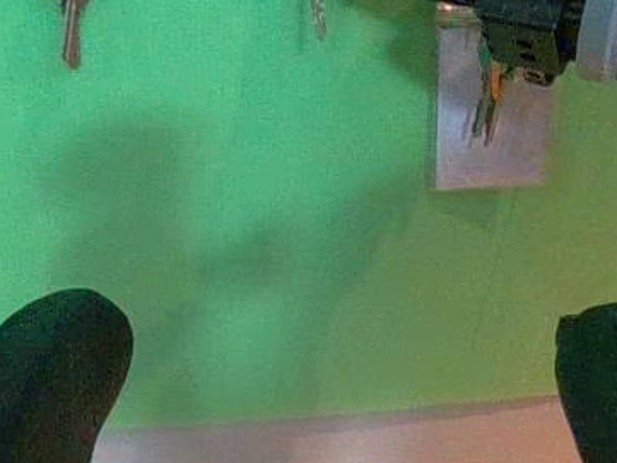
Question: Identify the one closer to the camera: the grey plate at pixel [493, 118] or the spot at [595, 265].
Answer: Weighing the grey plate at pixel [493, 118] against the spot at [595, 265] for camera distance, the nearer is the grey plate at pixel [493, 118].

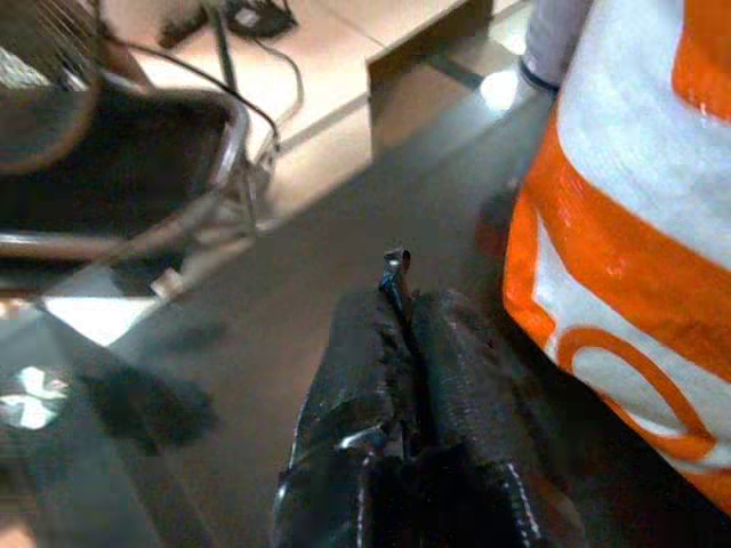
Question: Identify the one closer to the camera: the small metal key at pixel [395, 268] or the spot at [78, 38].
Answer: Weighing the small metal key at pixel [395, 268] against the spot at [78, 38] for camera distance, the nearer is the small metal key at pixel [395, 268].

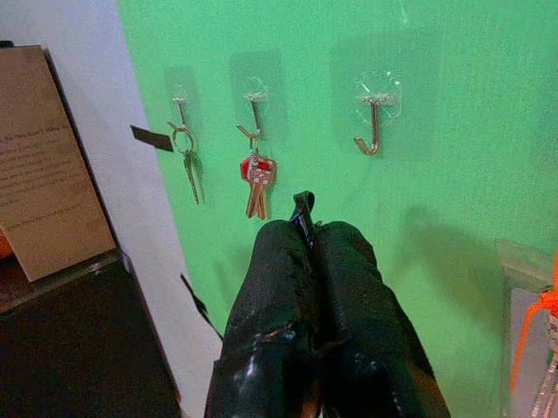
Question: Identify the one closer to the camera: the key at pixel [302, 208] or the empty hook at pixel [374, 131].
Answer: Weighing the key at pixel [302, 208] against the empty hook at pixel [374, 131] for camera distance, the nearer is the key.

